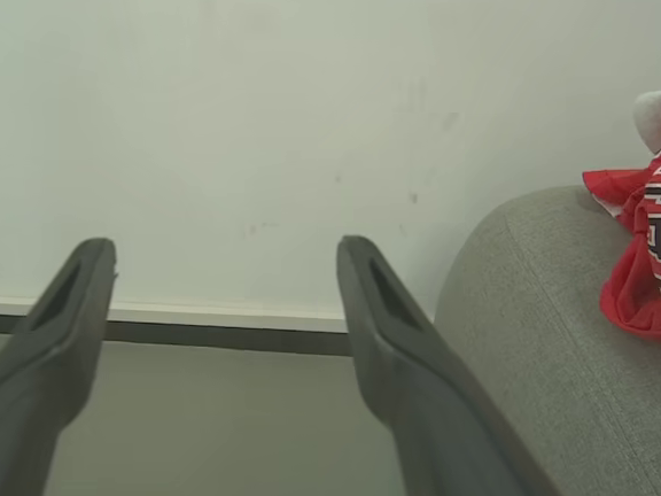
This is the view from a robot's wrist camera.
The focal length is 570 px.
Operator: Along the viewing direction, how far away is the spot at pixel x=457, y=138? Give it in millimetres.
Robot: ~643 mm
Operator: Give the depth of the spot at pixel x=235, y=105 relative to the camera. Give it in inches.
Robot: ~24.5 in
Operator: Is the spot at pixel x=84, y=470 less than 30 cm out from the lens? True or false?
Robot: False
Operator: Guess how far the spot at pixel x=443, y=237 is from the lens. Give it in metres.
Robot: ~0.704 m
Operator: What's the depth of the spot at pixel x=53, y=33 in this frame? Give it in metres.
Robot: ~0.579 m
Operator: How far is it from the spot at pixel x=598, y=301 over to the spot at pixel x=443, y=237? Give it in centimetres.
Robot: ~32.5 cm
